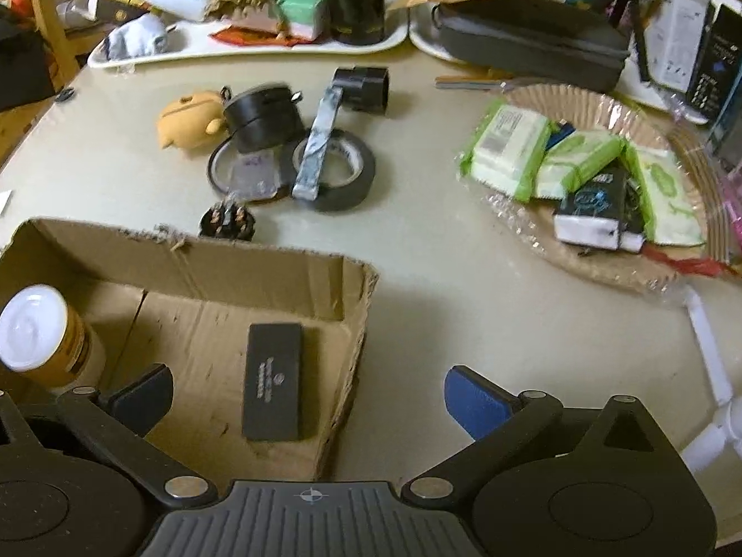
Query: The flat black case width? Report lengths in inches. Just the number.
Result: 1.2
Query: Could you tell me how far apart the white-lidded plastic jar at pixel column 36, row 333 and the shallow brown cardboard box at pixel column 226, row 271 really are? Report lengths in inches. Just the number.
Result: 4.8
